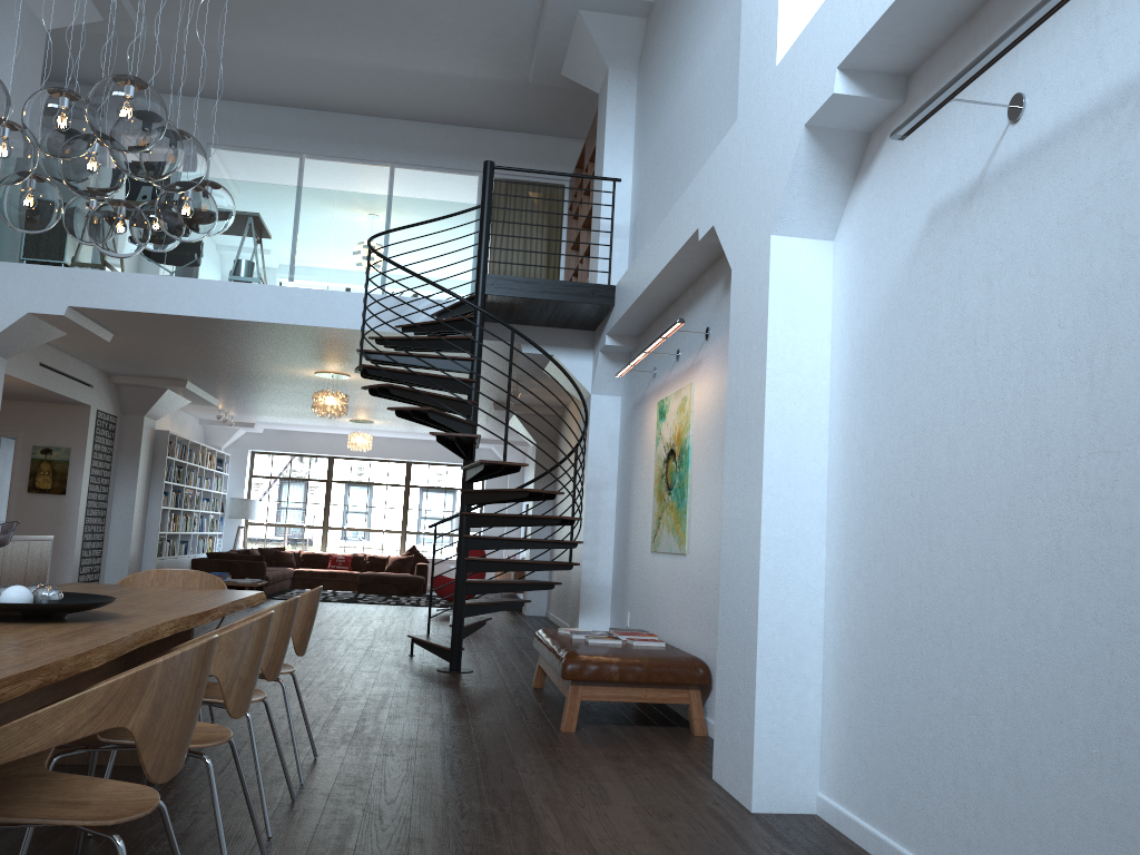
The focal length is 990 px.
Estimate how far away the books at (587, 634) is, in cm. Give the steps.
Edge pixels: (571, 637), (608, 632)
Physical span ≈ 25.7 cm
Span in pixels = √((608 - 571)² + (637 - 632)²) = 37 px
Depth = focal length × physical span / span in pixels = 990 × 25.7 / 37 = 687.6 cm
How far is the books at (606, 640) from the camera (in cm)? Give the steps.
Edge pixels: (585, 640), (622, 641)
Physical span ≈ 24.9 cm
Span in pixels = √((622 - 585)² + (641 - 640)²) = 37 px
Depth = focal length × physical span / span in pixels = 990 × 24.9 / 37 = 666.2 cm
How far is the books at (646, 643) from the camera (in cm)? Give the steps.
Edge pixels: (626, 644), (665, 643)
Physical span ≈ 26.0 cm
Span in pixels = √((665 - 626)² + (644 - 643)²) = 39 px
Depth = focal length × physical span / span in pixels = 990 × 26.0 / 39 = 660.0 cm
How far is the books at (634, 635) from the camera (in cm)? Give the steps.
Edge pixels: (611, 633), (657, 636)
Physical span ≈ 32.7 cm
Span in pixels = √((657 - 611)² + (636 - 633)²) = 46 px
Depth = focal length × physical span / span in pixels = 990 × 32.7 / 46 = 703.8 cm
